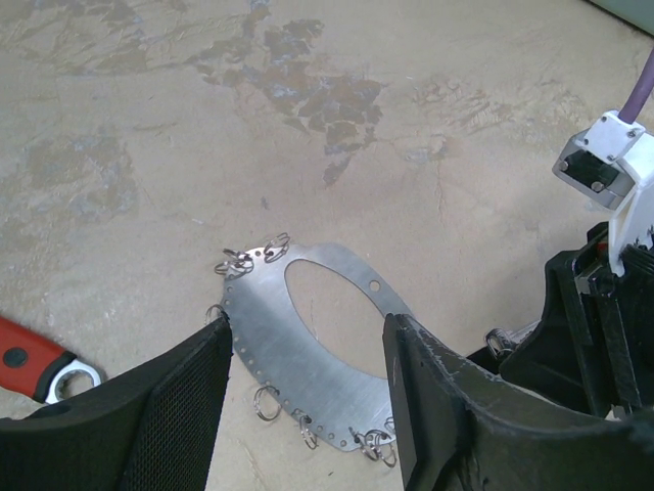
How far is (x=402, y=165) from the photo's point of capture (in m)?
0.379

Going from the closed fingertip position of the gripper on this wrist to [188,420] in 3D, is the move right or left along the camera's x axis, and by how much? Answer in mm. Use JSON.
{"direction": "left", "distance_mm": 27}

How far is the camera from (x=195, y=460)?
105mm

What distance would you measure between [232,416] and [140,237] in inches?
5.80

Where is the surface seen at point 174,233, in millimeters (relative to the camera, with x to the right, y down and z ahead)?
(-116, -9, 335)

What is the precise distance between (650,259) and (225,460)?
0.276m

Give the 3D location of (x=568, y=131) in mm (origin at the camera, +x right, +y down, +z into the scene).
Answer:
(232, -109, 413)

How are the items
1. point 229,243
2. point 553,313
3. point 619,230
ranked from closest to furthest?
1. point 619,230
2. point 553,313
3. point 229,243

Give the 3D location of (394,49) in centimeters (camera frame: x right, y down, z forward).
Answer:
(6.5, -18.8, 42.0)

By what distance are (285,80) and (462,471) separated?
374 millimetres

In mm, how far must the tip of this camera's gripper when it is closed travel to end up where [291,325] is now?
180

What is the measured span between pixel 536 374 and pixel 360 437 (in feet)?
0.415

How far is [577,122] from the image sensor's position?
1.372 feet

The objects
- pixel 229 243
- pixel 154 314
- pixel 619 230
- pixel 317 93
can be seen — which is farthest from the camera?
pixel 317 93

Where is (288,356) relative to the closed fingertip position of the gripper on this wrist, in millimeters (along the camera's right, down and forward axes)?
(-23, 54, 168)

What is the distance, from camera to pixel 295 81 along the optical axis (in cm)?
39.3

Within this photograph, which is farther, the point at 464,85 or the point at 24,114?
the point at 464,85

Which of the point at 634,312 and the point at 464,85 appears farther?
the point at 464,85

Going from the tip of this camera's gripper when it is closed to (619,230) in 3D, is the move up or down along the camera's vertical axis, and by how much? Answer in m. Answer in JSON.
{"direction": "up", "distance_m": 0.033}

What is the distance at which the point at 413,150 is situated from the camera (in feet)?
1.262

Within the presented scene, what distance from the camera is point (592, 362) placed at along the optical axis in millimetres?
227

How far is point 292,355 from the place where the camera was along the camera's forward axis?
1.038 feet

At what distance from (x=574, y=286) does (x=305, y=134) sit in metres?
0.243

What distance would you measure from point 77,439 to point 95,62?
0.401 m

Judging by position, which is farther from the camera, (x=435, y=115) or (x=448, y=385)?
(x=435, y=115)

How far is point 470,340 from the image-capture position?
1.103ft

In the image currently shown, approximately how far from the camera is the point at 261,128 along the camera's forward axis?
14.72 inches
